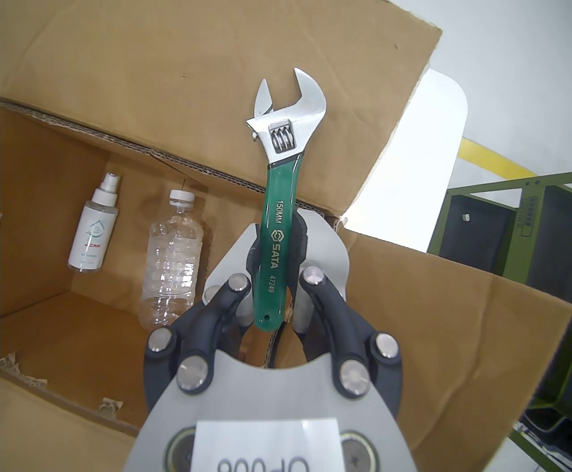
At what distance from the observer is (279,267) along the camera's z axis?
0.127 metres

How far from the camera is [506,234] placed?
856 millimetres

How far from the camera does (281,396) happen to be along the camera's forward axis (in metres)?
0.054

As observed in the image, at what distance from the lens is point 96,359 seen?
8.63 inches

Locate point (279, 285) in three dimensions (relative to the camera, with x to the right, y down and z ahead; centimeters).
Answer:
(0.0, 3.4, 12.8)

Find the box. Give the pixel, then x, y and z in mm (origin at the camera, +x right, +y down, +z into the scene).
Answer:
(134, 58), at (-94, -112, 130)

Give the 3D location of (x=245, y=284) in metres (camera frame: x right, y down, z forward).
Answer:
(-0.014, 0.022, 0.085)

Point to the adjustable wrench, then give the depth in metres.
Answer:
(279, 195), 0.124 metres

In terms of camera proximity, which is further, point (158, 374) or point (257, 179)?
point (257, 179)

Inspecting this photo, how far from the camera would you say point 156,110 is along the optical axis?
0.137 m

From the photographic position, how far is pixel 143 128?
0.464ft

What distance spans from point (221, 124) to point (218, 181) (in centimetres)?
5.7

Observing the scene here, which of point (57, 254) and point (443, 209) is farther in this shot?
point (443, 209)

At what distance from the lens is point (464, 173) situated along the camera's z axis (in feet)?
3.151

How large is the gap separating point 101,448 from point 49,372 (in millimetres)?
88

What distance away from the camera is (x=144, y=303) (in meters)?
0.269

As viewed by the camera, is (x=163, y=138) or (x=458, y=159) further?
(x=458, y=159)

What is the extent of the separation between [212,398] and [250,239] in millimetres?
70

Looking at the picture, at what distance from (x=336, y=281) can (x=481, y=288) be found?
6.6 cm
